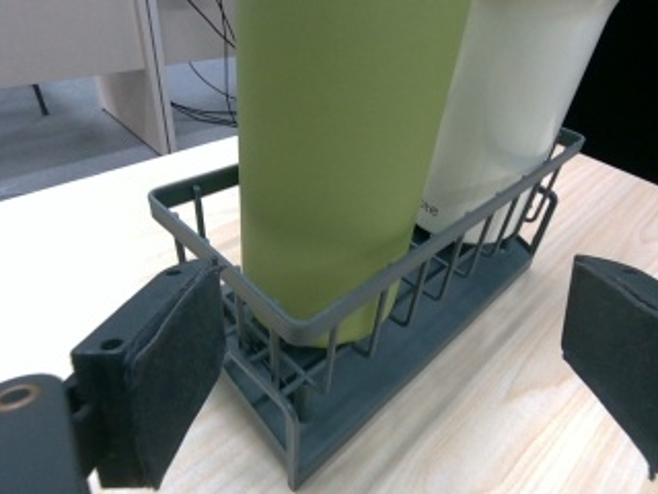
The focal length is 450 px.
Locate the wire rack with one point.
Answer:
(498, 206)

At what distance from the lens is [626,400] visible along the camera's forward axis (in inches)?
3.00

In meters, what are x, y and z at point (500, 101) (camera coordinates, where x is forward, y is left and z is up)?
(0.203, -0.080, 0.068)

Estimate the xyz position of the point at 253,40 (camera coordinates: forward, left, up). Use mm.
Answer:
(124, 20, 57)

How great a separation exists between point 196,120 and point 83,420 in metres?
2.051

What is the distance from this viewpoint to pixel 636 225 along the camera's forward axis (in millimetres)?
383

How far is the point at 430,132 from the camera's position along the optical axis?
0.141 m

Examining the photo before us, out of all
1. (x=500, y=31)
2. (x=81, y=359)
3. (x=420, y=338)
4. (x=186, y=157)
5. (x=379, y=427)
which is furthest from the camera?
(x=186, y=157)

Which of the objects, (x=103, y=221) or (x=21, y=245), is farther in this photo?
(x=103, y=221)

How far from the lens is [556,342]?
26.7cm

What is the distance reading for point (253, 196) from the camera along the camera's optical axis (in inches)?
6.02

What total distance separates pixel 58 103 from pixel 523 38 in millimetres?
2328

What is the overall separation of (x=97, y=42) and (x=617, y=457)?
5.393 ft

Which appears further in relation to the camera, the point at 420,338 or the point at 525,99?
the point at 420,338

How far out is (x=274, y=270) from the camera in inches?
6.43

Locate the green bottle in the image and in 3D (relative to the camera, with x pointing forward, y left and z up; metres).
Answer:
[336, 155], at (0.131, -0.002, 0.027)

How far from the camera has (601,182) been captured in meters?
0.440

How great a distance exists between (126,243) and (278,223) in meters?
0.204

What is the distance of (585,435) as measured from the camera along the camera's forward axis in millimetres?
220

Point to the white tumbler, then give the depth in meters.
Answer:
(510, 101), 0.202 meters
